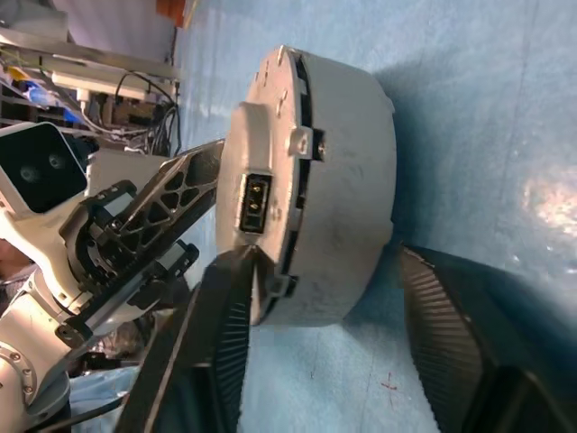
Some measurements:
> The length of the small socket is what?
17 mm end to end.
